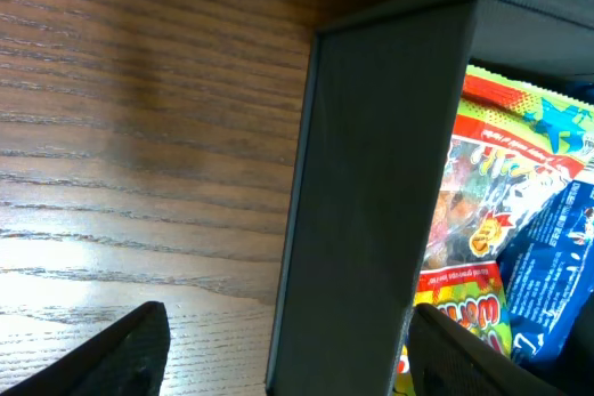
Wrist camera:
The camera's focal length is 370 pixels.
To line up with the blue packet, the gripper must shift right.
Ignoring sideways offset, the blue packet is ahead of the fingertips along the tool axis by 4 inches.
